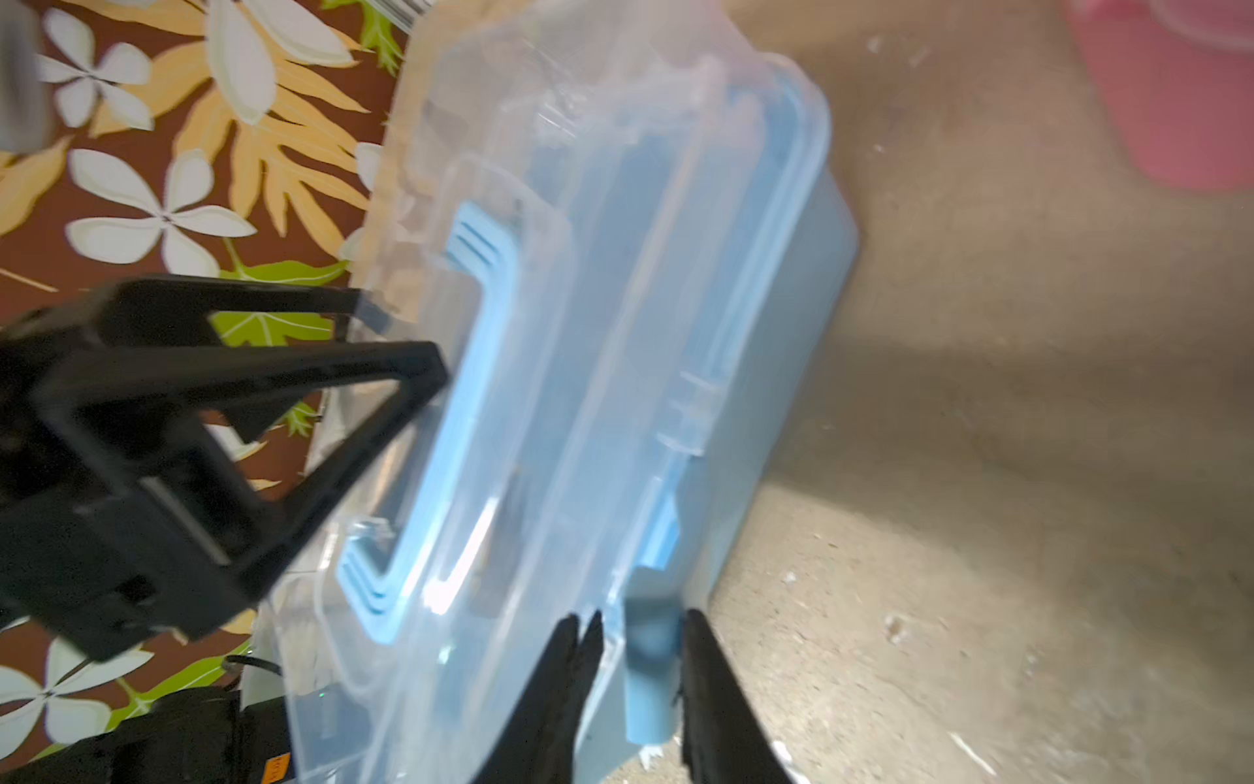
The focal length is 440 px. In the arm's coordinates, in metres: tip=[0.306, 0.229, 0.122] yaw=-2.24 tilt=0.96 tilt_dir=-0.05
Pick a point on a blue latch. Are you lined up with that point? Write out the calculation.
Blue latch: at (652, 673)
Where the gripper would land if it went straight down: (624, 641)
Offset right in the image ≈ 0.007 m
Offset up in the image ≈ -0.005 m
Image right, in the arm's axes = (cos(yaw), sin(yaw)) = (cos(-2.24), sin(-2.24)) = (-0.620, -0.784)
Image up, in the arm's axes = (-sin(yaw), cos(yaw)) = (0.784, -0.620)
Move = offset right × image right + offset up × image up = 0.007 × (-0.620, -0.784) + (-0.005) × (0.784, -0.620) = (-0.008, -0.002) m
New position = tip + move = (0.306, 0.229) + (-0.008, -0.002) = (0.298, 0.227) m
Distance to move = √((-0.008)² + (-0.002)²) = 0.008 m
Lined up (within 0.02 m)? 0.008 < 0.02, so yes
